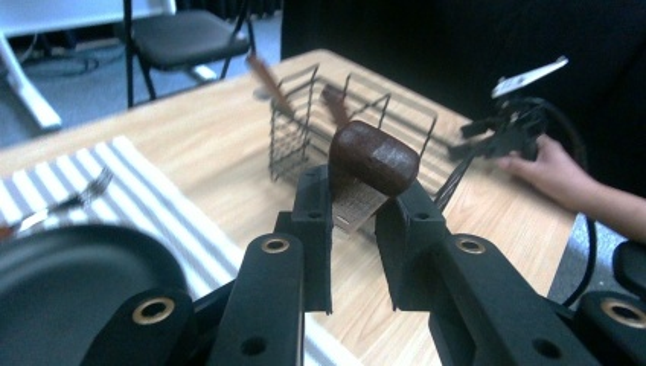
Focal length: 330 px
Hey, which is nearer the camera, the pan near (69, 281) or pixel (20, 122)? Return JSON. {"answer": "pan near (69, 281)"}
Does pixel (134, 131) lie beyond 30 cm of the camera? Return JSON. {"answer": true}
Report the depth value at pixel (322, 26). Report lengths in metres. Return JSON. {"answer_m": 1.623}
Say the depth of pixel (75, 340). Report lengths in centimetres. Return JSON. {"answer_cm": 26.9}
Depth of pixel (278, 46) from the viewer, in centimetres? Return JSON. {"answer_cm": 229.0}
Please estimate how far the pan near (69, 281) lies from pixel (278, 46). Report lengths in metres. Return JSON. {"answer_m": 2.247}
